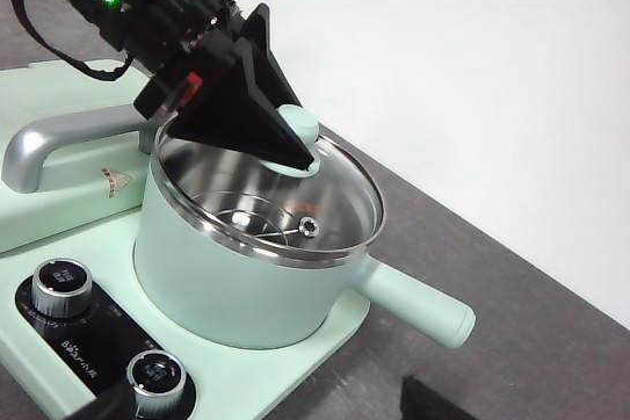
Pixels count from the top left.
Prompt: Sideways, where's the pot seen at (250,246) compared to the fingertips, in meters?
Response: 0.011 meters to the left.

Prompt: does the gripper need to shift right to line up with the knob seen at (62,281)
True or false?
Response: False

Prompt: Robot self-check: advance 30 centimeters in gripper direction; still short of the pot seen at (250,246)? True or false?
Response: False

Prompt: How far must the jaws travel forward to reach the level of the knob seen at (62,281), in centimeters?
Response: Around 18.6 centimeters forward.

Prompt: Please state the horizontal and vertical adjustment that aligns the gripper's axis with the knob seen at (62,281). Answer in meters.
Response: Move the gripper 0.123 meters to the left and 0.047 meters down.

